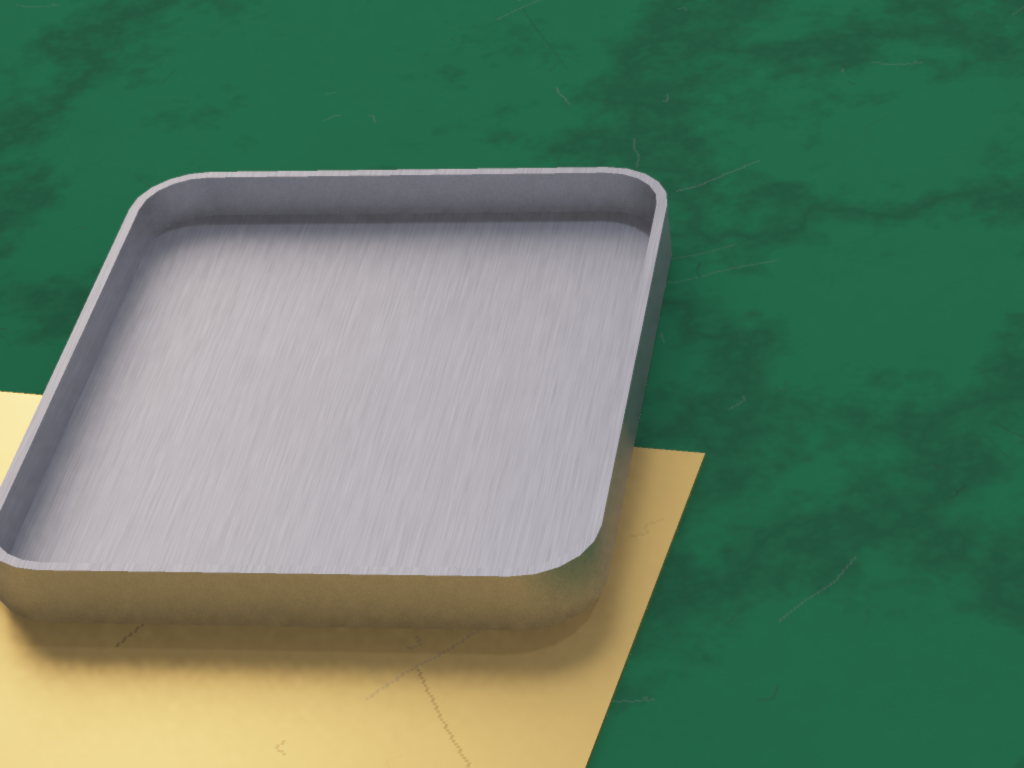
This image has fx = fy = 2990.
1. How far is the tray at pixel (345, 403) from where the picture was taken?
The z-distance from the camera to the tray at pixel (345, 403) is 0.648 m.
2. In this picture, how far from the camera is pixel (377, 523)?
Pixel (377, 523) lies at roughly 0.613 m from the camera.
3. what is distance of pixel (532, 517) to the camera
Pixel (532, 517) appears at a camera distance of 0.609 m.
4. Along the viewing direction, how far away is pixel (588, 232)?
Along the camera's viewing axis, pixel (588, 232) is 0.693 m out.
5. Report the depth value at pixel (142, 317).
Along the camera's viewing axis, pixel (142, 317) is 0.685 m out.
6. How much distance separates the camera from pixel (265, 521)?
Pixel (265, 521) has a depth from the camera of 0.618 m.
